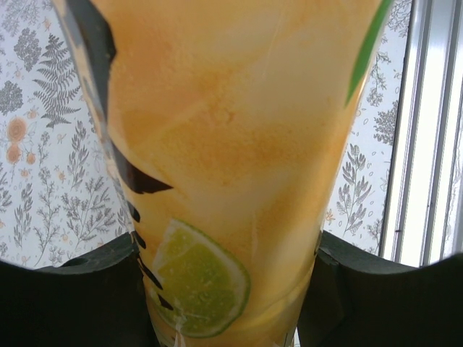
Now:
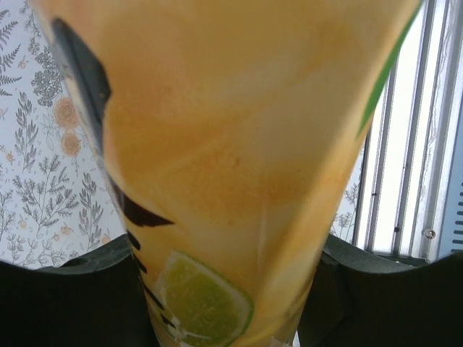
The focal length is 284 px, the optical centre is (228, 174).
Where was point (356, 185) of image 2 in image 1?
[379, 220]
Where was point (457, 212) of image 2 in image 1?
out of view
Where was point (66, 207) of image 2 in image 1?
[105, 224]
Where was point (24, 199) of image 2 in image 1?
[68, 215]
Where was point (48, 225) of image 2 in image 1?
[86, 240]
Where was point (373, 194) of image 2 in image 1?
[397, 231]
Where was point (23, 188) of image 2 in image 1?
[69, 204]
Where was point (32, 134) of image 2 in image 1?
[83, 157]
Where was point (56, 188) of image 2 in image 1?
[98, 206]
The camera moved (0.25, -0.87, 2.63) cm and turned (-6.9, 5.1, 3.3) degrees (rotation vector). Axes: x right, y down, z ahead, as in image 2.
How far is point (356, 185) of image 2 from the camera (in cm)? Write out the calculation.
In image 1: (379, 220)
Lens distortion: small
Without the rotation = (379, 220) rotated by (6.9, -5.1, -3.3) degrees = (348, 177)
Parallax in x = 348 − 356 = -8 px, too small to triangulate
Estimated depth ≈ 33.0 cm
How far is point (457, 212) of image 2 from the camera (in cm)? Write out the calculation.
In image 1: out of view, so can't triangulate
Estimated depth ≈ 31.6 cm
